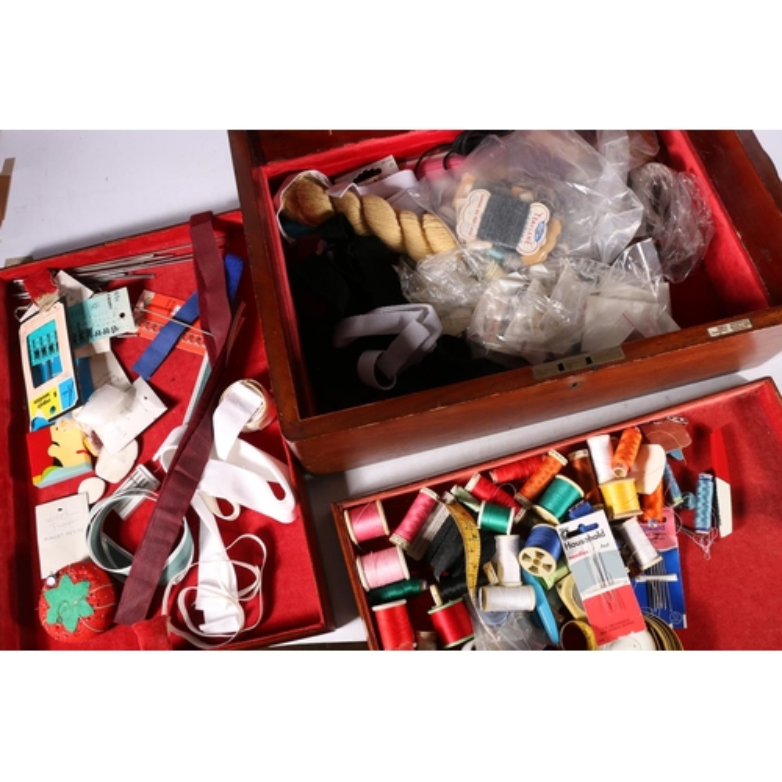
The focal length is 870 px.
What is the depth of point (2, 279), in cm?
78.9
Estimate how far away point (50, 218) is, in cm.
86.6
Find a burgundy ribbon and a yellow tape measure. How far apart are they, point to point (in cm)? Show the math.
Burgundy ribbon: pixel (191, 438), depth ≈ 70.7 cm
Yellow tape measure: pixel (468, 543), depth ≈ 66.8 cm
Offset in the image plane ≈ 23.4 cm
Depth offset = 70.7 - 66.8 = 3.9 cm
Straight-line distance = √(offset in the image plane² + depth offset²) = √(23.4² + 3.9²) = 23.7 cm
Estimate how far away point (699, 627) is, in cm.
68.3
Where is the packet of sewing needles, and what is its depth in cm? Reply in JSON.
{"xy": [601, 577], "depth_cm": 65.9}
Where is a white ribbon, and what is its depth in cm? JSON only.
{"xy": [240, 491], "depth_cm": 70.0}
